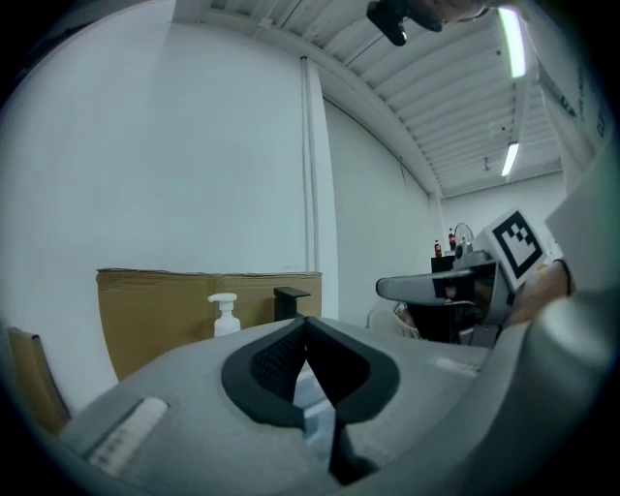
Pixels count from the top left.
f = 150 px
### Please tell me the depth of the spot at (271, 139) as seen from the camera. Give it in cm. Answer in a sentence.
The spot at (271, 139) appears at a camera distance of 46.7 centimetres.

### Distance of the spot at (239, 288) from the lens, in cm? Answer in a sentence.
The estimated depth of the spot at (239, 288) from the camera is 32.3 centimetres.

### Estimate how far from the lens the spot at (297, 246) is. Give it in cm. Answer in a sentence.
In this image, the depth of the spot at (297, 246) is roughly 47.3 centimetres.

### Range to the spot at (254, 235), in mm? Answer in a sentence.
The z-distance from the camera to the spot at (254, 235) is 397 millimetres.

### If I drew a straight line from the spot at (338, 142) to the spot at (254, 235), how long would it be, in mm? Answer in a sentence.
From the spot at (338, 142) to the spot at (254, 235) it is 1090 millimetres.

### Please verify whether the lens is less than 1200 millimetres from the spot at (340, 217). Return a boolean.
True

